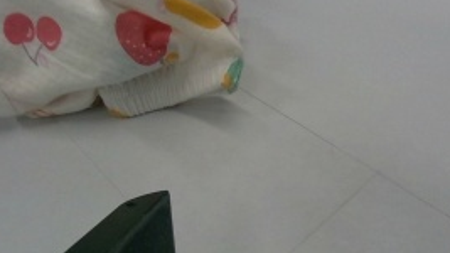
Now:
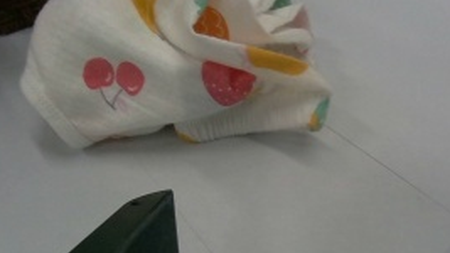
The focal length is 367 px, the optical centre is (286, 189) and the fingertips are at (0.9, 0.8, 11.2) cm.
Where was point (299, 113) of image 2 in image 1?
[214, 73]
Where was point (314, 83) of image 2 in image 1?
[226, 40]
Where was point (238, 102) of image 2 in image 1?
[156, 62]
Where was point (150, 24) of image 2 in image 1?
out of view
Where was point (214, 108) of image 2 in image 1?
[132, 67]
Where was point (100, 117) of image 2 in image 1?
[23, 73]
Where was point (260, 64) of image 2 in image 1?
[174, 10]
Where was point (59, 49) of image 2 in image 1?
out of view
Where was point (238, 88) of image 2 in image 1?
[154, 45]
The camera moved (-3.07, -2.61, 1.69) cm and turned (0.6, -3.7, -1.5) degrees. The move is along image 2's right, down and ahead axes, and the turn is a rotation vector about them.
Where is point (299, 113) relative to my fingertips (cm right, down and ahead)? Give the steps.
Same point in image 1: (214, 73)
Lens distortion: small
Without the rotation = (214, 73) rotated by (-0.6, 3.7, 1.5) degrees = (241, 77)
Disparity in x = 241 − 299 = -58 px
Pixels from centre = 241 − 286 = -45 px
Depth = (focal length × move right − pixels from centre × move ahead) ÷ disparity = (367 × (-3.07) − (-45) × 1.69) ÷ (-58) = (-1126.69 − (-76.05)) ÷ (-58) = -1050.64 ÷ (-58) = 18.1 cm
Right of the camera = (x − centre x) × depth ÷ focal length = (299 − 286) × 18.1 ÷ 367 = 0.6 cm
Down from the camera = (y − centre y) × depth ÷ focal length = (113 − 189) × 18.1 ÷ 367 = -3.7 cm
From the fingertips = (right, down, depth) − fingertips = (0.6, -3.7, 18.1) − (0.9, 0.8, 11.2) = (-0.3, -4.5, 6.9) cm
Would the fingertips close on that exact spot? no
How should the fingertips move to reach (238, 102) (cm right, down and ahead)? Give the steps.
Same point in image 1: (156, 62)
Lens distortion: small
Without the rotation = (156, 62) rotated by (-0.6, 3.7, 1.5) degrees = (186, 66)
Disparity in x = 186 − 238 = -52 px
Pixels from centre = 186 − 286 = -100 px
Depth = (focal length × move right − pixels from centre × move ahead) ÷ disparity = (367 × (-3.07) − (-100) × 1.69) ÷ (-52) = (-1126.69 − (-169)) ÷ (-52) = -957.69 ÷ (-52) = 18.4 cm
Right of the camera = (x − centre x) × depth ÷ focal length = (238 − 286) × 18.4 ÷ 367 = -2.4 cm
Down from the camera = (y − centre y) × depth ÷ focal length = (102 − 189) × 18.4 ÷ 367 = -4.4 cm
From the fingertips = (right, down, depth) − fingertips = (-2.4, -4.4, 18.4) − (0.9, 0.8, 11.2) = (-3.3, -5.2, 7.2) cm
Would the fingertips close on that exact spot? no
